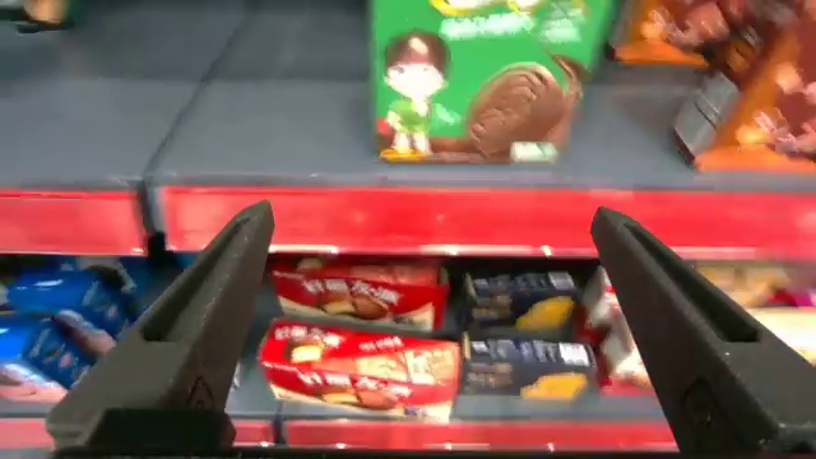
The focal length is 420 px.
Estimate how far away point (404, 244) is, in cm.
27.5
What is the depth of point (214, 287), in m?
0.088
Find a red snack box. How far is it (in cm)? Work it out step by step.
Location: (366, 371)
Edges: (259, 356), (458, 384)
Size in pixels = sqrt((458 - 259)^2 + (384 - 356)^2) = 201 px
Actual size: about 23.4 cm
Depth = focal length * actual size / size in pixels = 420 * 23.4 / 201 = 48.9 cm
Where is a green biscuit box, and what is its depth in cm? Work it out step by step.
Location: (486, 61)
Edges: (375, 81), (582, 81)
Size in pixels = 582 - 375 = 207 px
Actual size: about 10.8 cm
Depth = focal length * actual size / size in pixels = 420 * 10.8 / 207 = 21.9 cm
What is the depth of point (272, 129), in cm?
28.9
